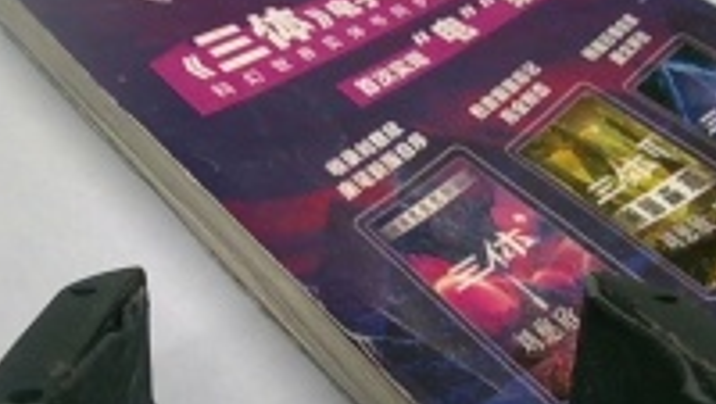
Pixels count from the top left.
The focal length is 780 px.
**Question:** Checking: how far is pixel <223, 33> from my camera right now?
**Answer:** I'd estimate 205 mm.

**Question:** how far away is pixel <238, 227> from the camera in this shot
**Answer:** It's roughly 155 mm from the lens.

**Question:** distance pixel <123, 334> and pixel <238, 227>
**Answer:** About 68 mm.

